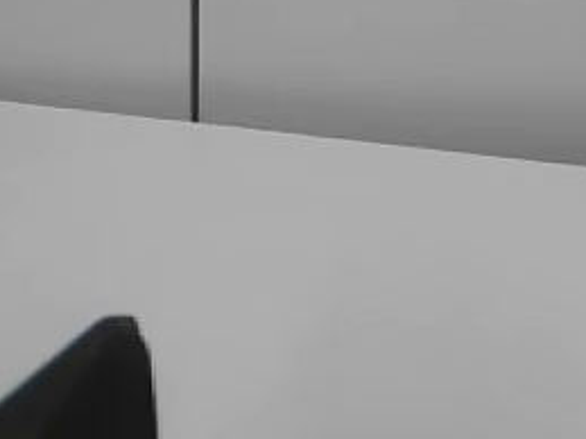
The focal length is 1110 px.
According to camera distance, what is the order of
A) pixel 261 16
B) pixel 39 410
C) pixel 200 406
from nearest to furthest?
pixel 39 410 < pixel 200 406 < pixel 261 16

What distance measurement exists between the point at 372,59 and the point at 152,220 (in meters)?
0.14

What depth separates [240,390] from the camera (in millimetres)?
446

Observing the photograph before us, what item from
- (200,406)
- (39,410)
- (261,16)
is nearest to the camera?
(39,410)

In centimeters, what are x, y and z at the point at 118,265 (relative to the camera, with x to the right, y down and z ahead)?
(-7.4, 1.9, 49.7)

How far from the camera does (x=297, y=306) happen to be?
48.1 centimetres

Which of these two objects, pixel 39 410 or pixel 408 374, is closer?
pixel 39 410

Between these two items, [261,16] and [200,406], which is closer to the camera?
[200,406]

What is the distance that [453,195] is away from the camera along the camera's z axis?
1.777 feet

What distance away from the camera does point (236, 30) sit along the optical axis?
571 millimetres

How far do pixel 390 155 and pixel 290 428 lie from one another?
0.592 ft

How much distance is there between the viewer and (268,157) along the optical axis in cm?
55.9

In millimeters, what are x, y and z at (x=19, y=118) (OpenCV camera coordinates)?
(-133, -51, 574)

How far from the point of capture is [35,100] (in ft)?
2.00

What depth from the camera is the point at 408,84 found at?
58.6 centimetres

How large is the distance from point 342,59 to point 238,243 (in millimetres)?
126

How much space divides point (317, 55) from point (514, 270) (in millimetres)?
160

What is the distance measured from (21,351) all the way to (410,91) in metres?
0.24

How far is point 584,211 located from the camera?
0.54 meters

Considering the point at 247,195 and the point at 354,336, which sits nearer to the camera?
the point at 354,336

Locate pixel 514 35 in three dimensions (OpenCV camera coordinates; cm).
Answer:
(11.4, -9.6, 56.2)

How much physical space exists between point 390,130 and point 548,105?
0.289 feet

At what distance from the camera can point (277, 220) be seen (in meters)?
0.52
